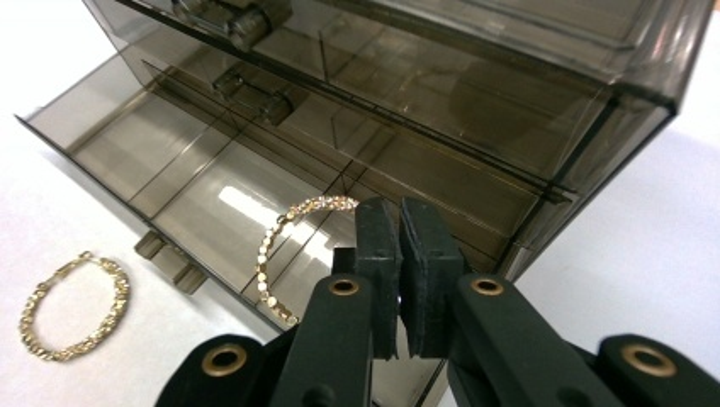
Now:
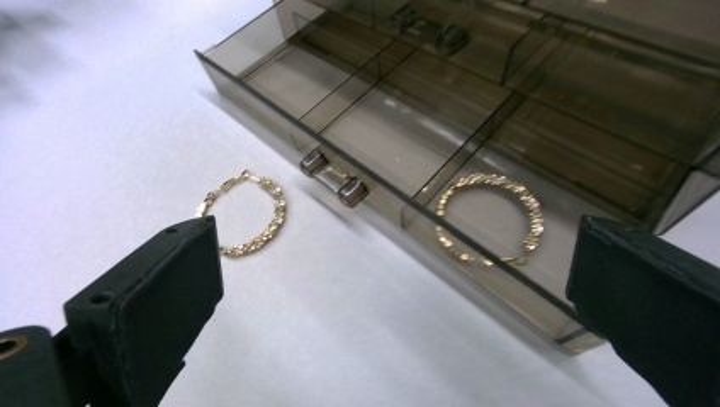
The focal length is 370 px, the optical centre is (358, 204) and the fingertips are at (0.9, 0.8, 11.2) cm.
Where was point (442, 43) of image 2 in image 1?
[262, 115]
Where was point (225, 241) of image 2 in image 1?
[56, 341]
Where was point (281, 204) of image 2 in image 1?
[122, 290]
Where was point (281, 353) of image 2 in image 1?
out of view
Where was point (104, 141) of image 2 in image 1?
out of view
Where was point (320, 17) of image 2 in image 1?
[168, 69]
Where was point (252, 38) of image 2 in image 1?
[102, 86]
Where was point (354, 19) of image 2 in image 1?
[194, 76]
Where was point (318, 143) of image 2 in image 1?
[149, 228]
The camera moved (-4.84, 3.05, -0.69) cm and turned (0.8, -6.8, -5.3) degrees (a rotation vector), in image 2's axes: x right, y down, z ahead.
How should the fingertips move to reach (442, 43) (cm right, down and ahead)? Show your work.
In image 1: (262, 115)
Lens distortion: small
With the camera's turn undone = (262, 115) rotated by (-0.8, 6.8, 5.3) degrees = (316, 116)
Parallax in x = 316 - 442 = -126 px
Pixels from centre = 316 - 358 = -42 px
Depth = (focal length * move right - pixels from centre * move ahead) / parallax = (370 * (-4.84) - (-42) * (-0.69)) / (-126) = (-1790.8 - 28.98) / (-126) = -1819.78 / (-126) = 14.4 cm
Right of the camera = (x - centre x) * depth / focal length = (442 - 358) * 14.4 / 370 = 3.3 cm
Down from the camera = (y - centre y) * depth / focal length = (43 - 204) * 14.4 / 370 = -6.3 cm
From the fingertips = (right, down, depth) - fingertips = (3.3, -6.3, 14.4) - (0.9, 0.8, 11.2) = (2.4, -7.1, 3.2) cm
Is that point where the fingertips would close? no
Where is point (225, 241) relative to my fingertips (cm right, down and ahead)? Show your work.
In image 1: (56, 341)
Lens distortion: small
With the camera's turn undone = (56, 341) rotated by (-0.8, 6.8, 5.3) degrees = (112, 311)
Parallax in x = 112 - 225 = -113 px
Pixels from centre = 112 - 358 = -246 px
Depth = (focal length * move right - pixels from centre * move ahead) / parallax = (370 * (-4.84) - (-246) * (-0.69)) / (-113) = (-1790.8 - 169.74) / (-113) = -1960.54 / (-113) = 17.3 cm
Right of the camera = (x - centre x) * depth / focal length = (225 - 358) * 17.3 / 370 = -6.2 cm
Down from the camera = (y - centre y) * depth / focal length = (241 - 204) * 17.3 / 370 = 1.7 cm
From the fingertips = (right, down, depth) - fingertips = (-6.2, 1.7, 17.3) - (0.9, 0.8, 11.2) = (-7.1, 0.9, 6.1) cm
Is that point where the fingertips would close? no
